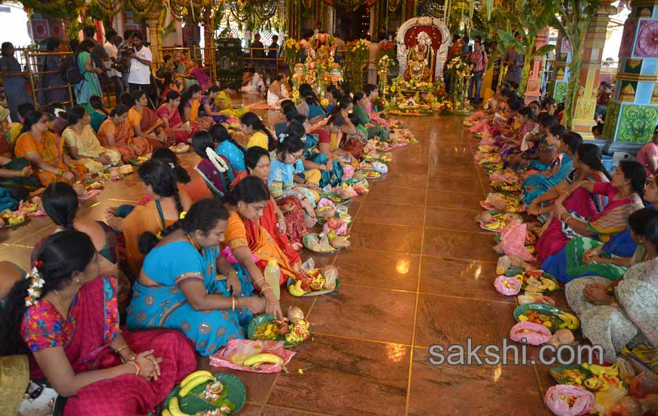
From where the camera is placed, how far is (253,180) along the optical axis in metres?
3.01

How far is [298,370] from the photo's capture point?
8.74 feet

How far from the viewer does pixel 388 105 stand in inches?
454

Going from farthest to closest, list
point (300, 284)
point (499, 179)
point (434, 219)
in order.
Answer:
point (499, 179)
point (434, 219)
point (300, 284)

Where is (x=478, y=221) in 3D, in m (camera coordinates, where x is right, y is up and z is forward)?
(1.42, -0.13, 4.77)

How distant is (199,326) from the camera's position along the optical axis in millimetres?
2680

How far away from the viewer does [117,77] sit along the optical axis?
948 centimetres

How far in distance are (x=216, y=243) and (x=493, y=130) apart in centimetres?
680

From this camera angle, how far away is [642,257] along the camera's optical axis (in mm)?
2867

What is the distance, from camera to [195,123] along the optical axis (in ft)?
26.7

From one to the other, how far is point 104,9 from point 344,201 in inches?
333

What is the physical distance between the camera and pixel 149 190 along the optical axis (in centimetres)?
297

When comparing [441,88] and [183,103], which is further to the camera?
[441,88]

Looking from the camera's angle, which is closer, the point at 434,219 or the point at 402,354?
the point at 402,354

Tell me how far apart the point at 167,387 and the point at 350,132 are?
4.68 metres

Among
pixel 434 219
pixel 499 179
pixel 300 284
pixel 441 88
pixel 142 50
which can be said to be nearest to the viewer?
pixel 300 284

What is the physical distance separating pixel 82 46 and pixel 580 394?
9001 mm

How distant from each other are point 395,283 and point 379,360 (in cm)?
93

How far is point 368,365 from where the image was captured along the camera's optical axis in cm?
272

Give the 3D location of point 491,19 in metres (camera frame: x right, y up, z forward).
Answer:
(3.78, 4.39, 11.68)

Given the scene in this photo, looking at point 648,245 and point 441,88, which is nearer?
point 648,245

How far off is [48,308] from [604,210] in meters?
3.35

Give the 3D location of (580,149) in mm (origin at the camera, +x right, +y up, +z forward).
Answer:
(1980, 460, 3949)
